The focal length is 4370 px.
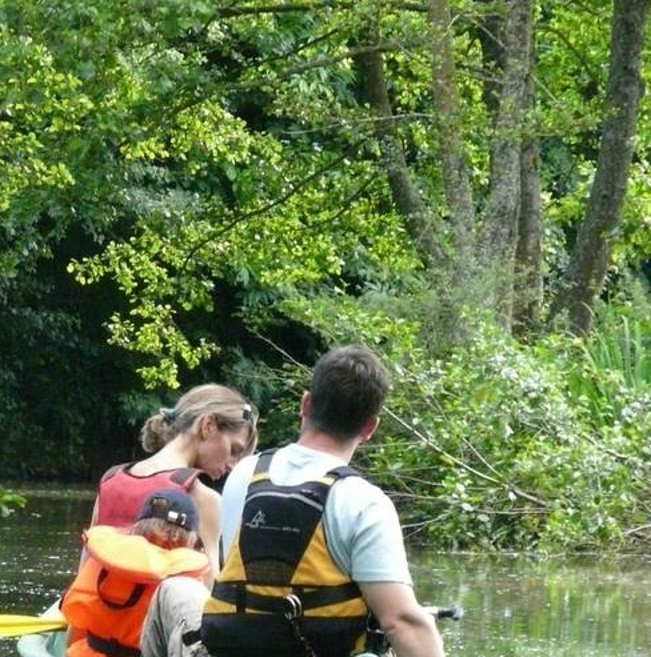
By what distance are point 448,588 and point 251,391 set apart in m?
32.2

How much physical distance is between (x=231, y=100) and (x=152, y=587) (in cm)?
4011

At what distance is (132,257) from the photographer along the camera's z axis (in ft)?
150

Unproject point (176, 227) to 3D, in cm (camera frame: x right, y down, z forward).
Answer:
(-154, -105, 4530)

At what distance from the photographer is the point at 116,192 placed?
42048mm

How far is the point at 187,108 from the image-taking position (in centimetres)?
4127

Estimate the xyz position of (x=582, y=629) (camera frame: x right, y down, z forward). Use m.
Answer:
(1.49, 1.75, 25.34)

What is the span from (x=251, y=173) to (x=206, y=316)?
16650 millimetres

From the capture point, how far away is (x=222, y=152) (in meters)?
47.4

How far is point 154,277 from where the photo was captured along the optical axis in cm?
4568

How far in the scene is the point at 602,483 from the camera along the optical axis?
1329 inches

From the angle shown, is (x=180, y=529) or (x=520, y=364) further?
(x=520, y=364)

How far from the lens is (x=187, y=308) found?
1819 inches

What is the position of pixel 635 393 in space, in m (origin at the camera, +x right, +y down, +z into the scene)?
(2.55, 0.54, 35.96)

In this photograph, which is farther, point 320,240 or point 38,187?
point 320,240

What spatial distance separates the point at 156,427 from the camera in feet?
55.2

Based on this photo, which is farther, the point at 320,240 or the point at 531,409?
the point at 320,240

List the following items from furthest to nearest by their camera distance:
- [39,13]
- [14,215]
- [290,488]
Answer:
1. [14,215]
2. [39,13]
3. [290,488]

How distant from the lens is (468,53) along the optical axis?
47.9m

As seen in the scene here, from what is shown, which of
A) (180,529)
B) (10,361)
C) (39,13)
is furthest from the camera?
(10,361)

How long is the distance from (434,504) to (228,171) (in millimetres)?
19667

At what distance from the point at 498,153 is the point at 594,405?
14.3ft

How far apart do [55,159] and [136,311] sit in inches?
257
